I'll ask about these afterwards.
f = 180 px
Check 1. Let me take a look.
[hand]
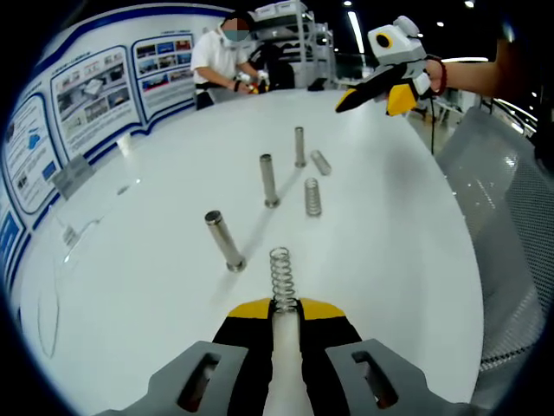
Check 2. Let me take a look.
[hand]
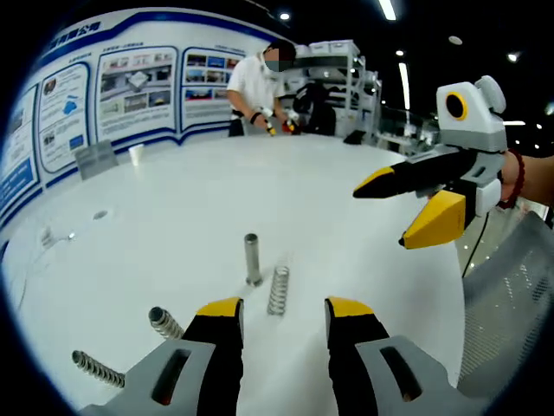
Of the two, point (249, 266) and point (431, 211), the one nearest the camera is point (431, 211).
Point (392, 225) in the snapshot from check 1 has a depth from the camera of 16.4 cm.
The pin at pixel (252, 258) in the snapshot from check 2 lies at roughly 15.5 cm from the camera.
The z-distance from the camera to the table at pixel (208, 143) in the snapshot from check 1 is 39.6 cm.
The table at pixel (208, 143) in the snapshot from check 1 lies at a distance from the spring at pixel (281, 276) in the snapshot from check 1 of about 38.2 cm.
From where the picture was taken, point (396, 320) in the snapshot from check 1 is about 9.6 cm away.
